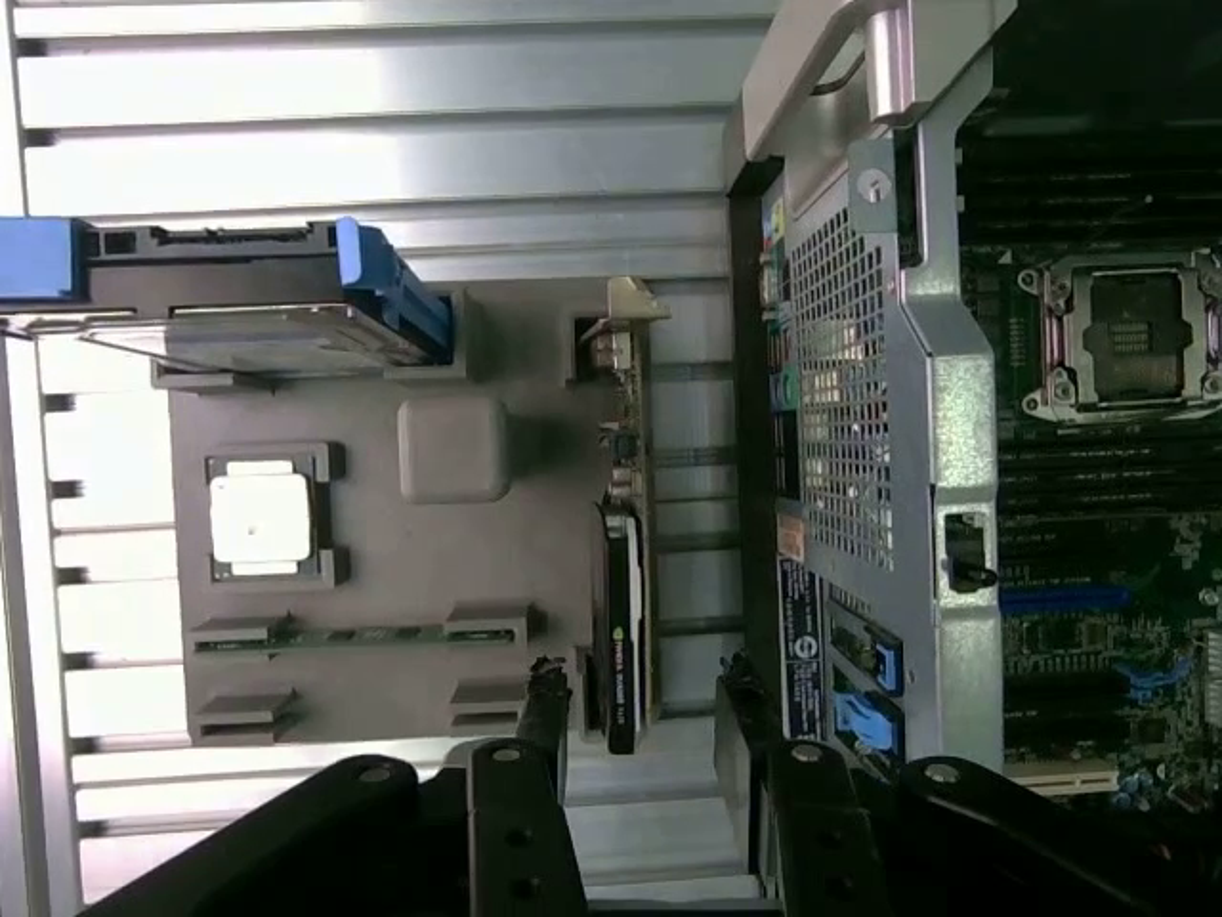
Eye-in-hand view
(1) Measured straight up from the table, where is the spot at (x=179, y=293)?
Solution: 15.4 centimetres
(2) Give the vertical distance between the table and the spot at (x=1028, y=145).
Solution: 2.0 centimetres
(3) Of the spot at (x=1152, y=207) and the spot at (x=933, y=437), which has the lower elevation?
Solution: the spot at (x=1152, y=207)
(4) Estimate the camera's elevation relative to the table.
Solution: 34.9 centimetres
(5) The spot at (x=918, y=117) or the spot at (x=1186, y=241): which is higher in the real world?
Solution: the spot at (x=918, y=117)
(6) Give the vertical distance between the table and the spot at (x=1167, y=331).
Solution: 2.0 centimetres
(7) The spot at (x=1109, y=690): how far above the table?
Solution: 1.7 centimetres
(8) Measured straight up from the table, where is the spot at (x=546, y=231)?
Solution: 0.0 centimetres
